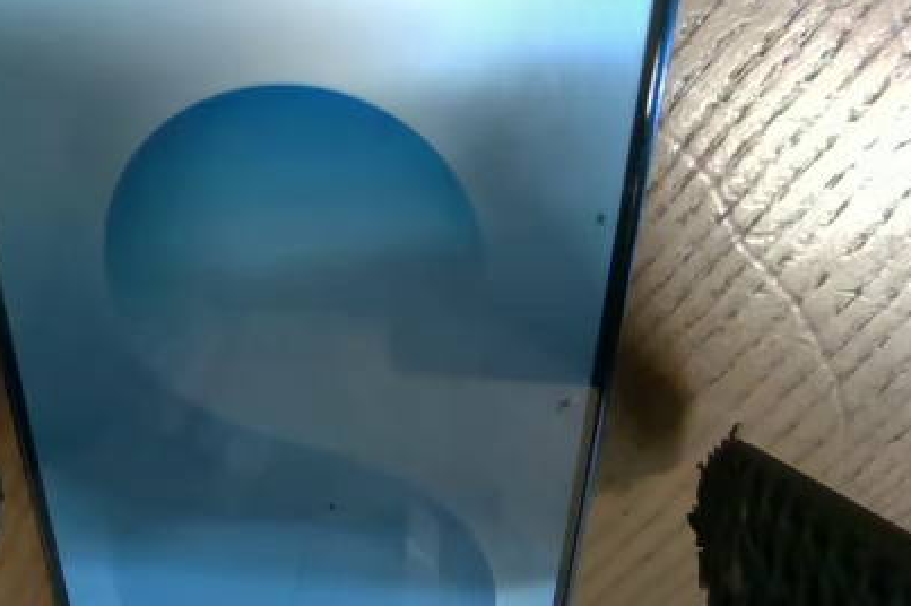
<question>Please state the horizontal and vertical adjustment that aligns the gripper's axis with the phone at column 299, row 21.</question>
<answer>0.004 metres to the left, then 0.057 metres up</answer>
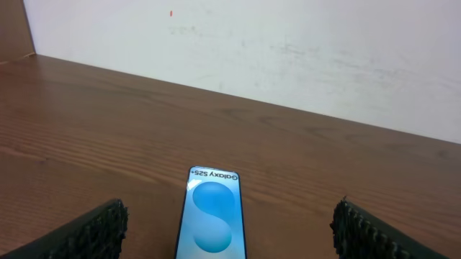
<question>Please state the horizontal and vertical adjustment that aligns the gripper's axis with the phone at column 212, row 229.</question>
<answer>0.022 metres to the left, then 0.147 metres down</answer>
